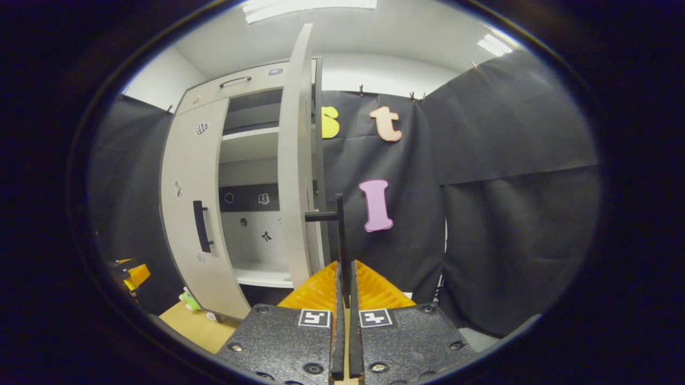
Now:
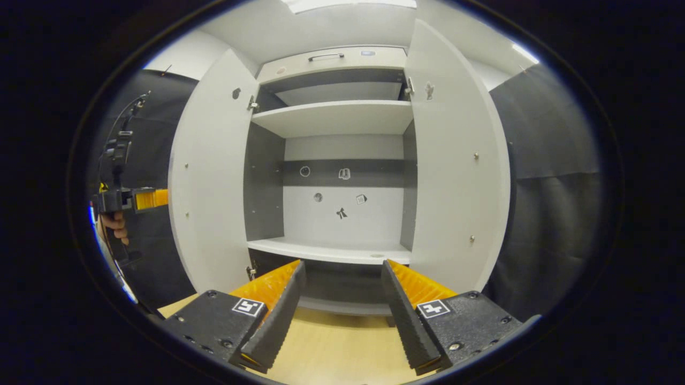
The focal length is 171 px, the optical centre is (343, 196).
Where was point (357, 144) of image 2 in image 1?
[273, 168]
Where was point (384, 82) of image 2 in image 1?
hidden
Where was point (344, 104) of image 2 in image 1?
[240, 137]
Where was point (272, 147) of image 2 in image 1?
hidden
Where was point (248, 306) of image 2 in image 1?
on the gripper
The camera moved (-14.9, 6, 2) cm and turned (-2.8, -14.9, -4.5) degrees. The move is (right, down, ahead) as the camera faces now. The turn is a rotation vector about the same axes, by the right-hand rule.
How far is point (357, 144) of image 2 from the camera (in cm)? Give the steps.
Same point in image 1: (273, 168)
Lens distortion: too large to triangulate
Depth ≈ 64.6 cm
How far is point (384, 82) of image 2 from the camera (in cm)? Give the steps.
Same point in image 1: hidden, so can't triangulate
Depth ≈ 43.7 cm
